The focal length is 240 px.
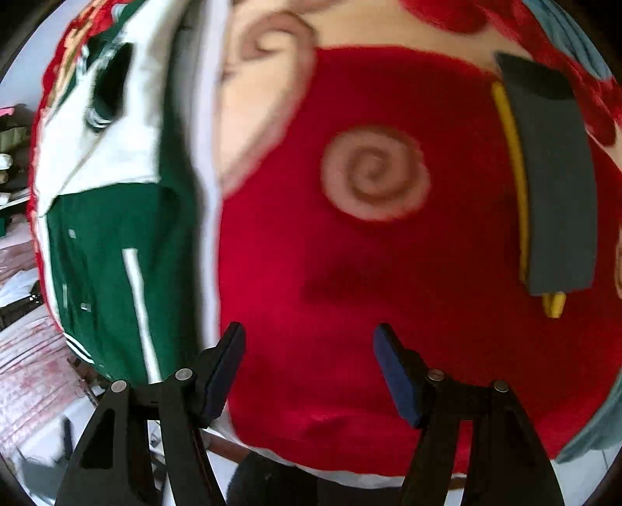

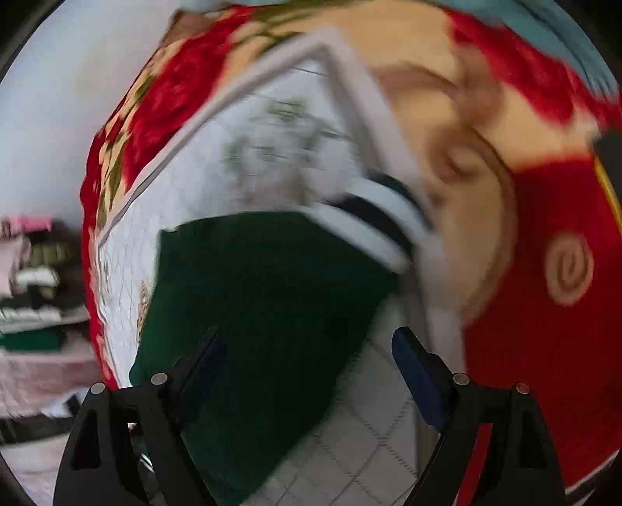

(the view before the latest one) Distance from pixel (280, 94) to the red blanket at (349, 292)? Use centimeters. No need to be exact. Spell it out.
fourteen centimetres
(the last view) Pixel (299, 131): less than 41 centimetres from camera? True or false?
true
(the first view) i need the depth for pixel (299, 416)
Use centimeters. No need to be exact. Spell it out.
seventeen centimetres
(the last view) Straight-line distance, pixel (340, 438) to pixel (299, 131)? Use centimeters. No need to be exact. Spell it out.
thirty-four centimetres
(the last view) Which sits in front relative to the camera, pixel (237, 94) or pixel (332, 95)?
pixel (332, 95)
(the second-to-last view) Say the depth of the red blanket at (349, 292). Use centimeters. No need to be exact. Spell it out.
fifteen centimetres
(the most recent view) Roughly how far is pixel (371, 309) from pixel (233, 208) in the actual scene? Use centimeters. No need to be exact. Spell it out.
nineteen centimetres
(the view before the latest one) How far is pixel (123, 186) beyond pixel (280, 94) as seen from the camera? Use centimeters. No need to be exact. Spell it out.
six centimetres
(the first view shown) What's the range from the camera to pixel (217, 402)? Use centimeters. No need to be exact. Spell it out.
seven centimetres
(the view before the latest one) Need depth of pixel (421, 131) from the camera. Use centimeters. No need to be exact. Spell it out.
eleven centimetres
